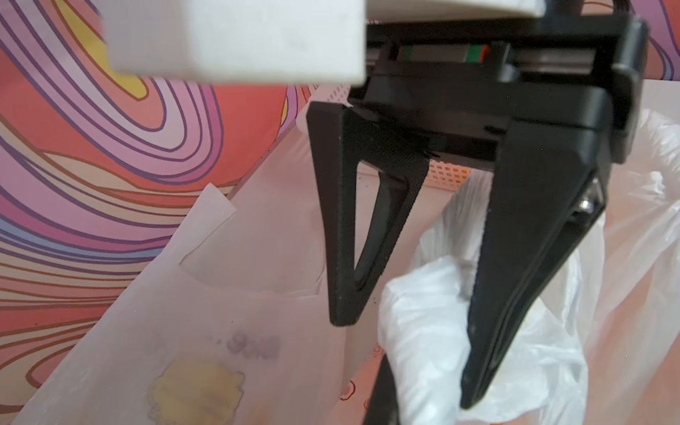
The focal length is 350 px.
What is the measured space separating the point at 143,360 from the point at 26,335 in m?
0.130

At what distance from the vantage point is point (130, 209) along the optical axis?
528 mm

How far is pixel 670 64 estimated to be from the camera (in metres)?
0.496

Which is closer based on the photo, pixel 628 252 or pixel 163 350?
pixel 628 252

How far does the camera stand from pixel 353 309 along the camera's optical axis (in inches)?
5.52

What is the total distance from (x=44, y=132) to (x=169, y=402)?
30.7 cm

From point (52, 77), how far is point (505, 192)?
0.513 metres

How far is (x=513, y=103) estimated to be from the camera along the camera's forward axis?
0.267 ft

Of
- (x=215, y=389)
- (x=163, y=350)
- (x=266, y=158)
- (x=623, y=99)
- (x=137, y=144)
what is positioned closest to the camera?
(x=623, y=99)

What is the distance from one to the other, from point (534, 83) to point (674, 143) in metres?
0.180

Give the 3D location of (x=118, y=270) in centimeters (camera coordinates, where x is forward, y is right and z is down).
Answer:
(53.2, -28.9, 6.9)

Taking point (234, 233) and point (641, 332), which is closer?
point (641, 332)

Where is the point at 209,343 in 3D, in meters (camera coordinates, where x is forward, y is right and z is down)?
(0.441, -0.142, 0.136)

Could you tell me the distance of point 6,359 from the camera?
458 millimetres

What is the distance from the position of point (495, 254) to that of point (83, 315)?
560 mm

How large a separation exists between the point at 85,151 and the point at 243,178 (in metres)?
0.227

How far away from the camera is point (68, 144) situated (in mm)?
457

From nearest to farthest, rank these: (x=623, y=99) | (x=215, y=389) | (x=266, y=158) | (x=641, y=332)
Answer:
(x=623, y=99)
(x=641, y=332)
(x=215, y=389)
(x=266, y=158)

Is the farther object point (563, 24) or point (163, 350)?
point (163, 350)

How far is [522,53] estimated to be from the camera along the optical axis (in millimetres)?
84

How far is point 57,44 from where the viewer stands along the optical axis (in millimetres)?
427

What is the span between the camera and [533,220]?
8.0cm

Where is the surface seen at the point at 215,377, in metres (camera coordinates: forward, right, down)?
(0.416, -0.127, 0.162)
